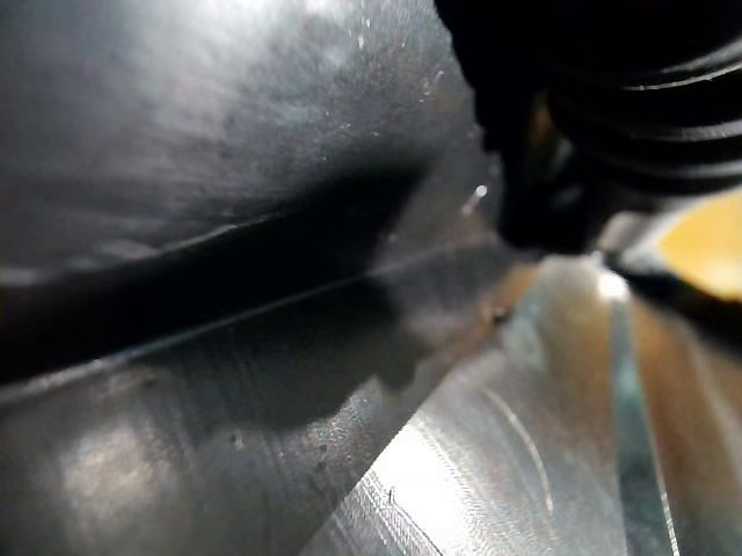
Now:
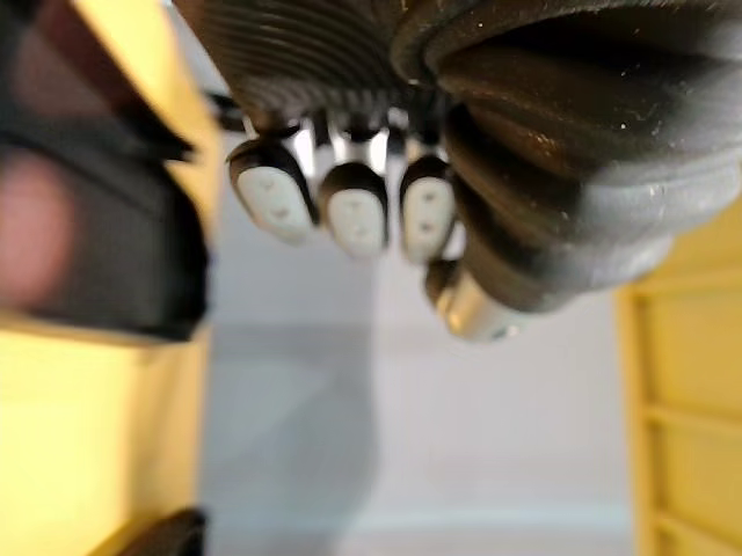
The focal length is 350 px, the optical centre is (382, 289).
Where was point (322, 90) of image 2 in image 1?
moved
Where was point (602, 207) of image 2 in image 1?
moved
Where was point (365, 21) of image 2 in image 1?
moved
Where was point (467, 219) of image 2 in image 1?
on the gripper
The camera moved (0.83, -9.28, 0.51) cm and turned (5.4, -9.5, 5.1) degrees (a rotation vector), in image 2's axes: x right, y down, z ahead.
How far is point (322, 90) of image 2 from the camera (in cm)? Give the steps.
Match in image 1: it moved, so can't triangulate
Depth by eye ≈ 7.9 cm
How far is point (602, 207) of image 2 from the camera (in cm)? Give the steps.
Match in image 1: it moved, so can't triangulate
Depth by eye ≈ 5.2 cm
